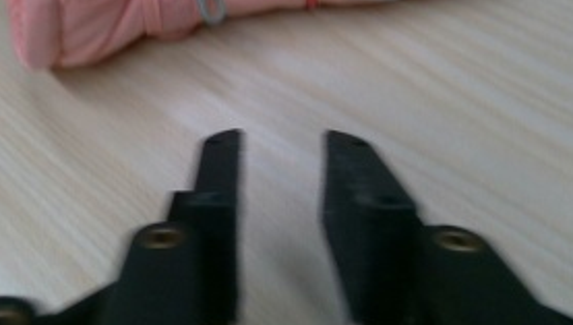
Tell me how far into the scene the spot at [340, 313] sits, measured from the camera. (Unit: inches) 5.1
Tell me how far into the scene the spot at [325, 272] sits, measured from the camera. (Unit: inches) 5.3
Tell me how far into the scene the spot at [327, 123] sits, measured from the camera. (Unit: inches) 6.1
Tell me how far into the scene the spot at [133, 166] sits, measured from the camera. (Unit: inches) 5.7
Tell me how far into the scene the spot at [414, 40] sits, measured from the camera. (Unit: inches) 6.8
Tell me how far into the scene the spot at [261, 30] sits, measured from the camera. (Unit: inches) 6.7
